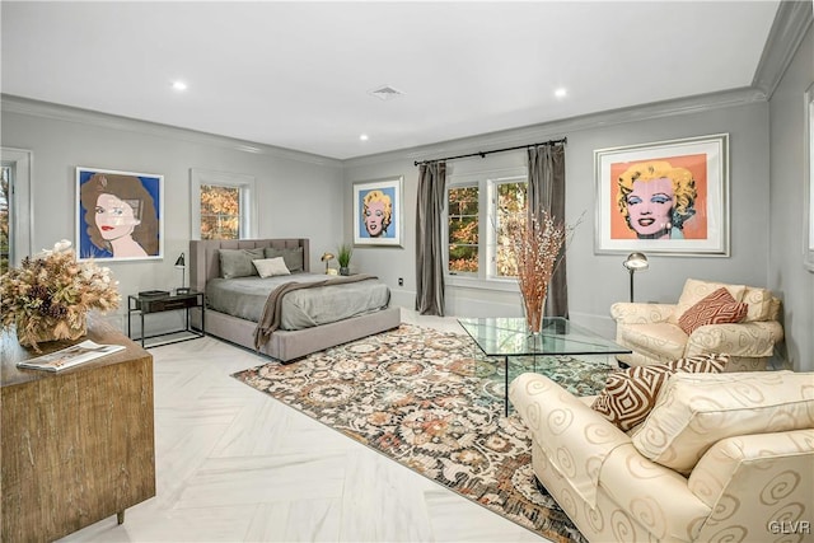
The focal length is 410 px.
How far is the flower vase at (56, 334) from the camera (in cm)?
184.7
